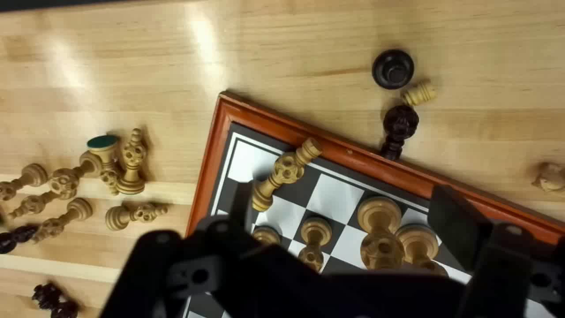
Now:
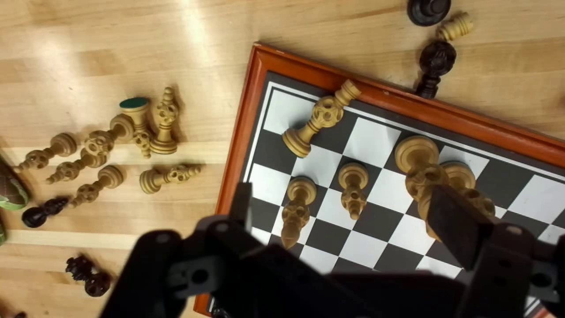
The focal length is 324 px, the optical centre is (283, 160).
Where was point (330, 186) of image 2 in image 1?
[294, 238]
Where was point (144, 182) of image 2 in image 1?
[109, 219]
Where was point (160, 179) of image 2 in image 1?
[126, 217]
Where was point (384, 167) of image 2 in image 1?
[347, 223]
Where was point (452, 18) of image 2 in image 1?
[416, 83]
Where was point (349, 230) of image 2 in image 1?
hidden
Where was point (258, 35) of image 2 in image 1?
[225, 85]
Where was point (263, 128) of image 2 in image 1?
[227, 176]
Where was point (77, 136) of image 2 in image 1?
[48, 167]
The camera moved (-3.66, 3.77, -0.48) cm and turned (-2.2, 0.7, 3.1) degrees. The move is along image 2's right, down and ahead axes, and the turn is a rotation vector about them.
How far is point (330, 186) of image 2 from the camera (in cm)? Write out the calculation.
In image 1: (294, 238)
Lens distortion: small
Without the rotation = (294, 238) rotated by (2.2, -0.7, -3.1) degrees = (294, 224)
Disparity in y = 224 - 186 = 38 px
Pixels from centre = 224 - 160 = 64 px
Depth = (focal length * move down - pixels from centre * move ahead) / disparity = (324 * 3.77 - 64 * (-0.48)) / 38 = (1221.48 - (-30.72)) / 38 = 1252.2 / 38 = 33.0 cm
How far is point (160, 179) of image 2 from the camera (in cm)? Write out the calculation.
In image 1: (126, 217)
Lens distortion: small
Without the rotation = (126, 217) rotated by (2.2, -0.7, -3.1) degrees = (125, 213)
Disparity in x = 125 - 160 = -35 px
Pixels from centre = 125 - 283 = -158 px
Depth = (focal length * move right - pixels from centre * move ahead) / disparity = (324 * (-3.66) - (-158) * (-0.48)) / (-35) = (-1185.84 - 75.84) / (-35) = -1261.68 / (-35) = 36.0 cm
